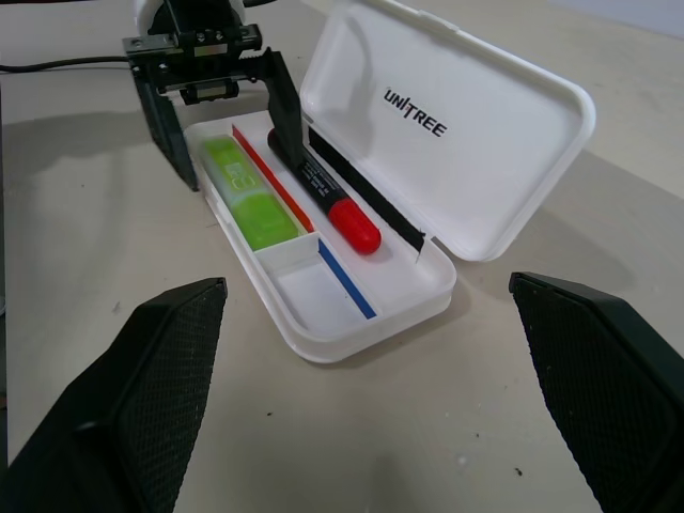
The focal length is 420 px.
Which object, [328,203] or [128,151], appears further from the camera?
[128,151]

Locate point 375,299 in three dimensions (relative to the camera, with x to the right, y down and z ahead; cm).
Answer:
(1.9, 2.1, 19.9)

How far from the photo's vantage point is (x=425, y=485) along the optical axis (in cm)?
14.8

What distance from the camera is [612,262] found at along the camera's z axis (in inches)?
9.28

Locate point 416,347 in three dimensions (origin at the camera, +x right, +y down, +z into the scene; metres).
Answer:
(0.036, 0.041, 0.188)

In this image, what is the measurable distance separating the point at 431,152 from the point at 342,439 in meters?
0.15

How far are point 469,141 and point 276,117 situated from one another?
11.9 cm

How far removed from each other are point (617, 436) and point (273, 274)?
16.4cm

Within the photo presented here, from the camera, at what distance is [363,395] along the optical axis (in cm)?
17.2

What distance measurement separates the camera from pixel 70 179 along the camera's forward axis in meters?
0.28

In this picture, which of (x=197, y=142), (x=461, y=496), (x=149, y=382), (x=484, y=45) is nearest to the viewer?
(x=149, y=382)

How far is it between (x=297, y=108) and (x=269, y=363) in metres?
0.15

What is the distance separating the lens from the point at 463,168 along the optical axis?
0.22m

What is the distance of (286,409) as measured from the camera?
0.546 ft

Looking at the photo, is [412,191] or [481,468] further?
[412,191]

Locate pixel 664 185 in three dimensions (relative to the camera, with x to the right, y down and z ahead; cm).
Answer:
(23.2, -5.0, 29.3)

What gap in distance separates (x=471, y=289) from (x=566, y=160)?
0.07 m

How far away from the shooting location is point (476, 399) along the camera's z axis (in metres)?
0.17

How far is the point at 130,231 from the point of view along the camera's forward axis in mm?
241

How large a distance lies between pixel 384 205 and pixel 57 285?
0.18m

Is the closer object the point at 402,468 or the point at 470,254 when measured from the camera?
the point at 402,468

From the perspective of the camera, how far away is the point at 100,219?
0.25 metres

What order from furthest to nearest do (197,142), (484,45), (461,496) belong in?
(197,142), (484,45), (461,496)
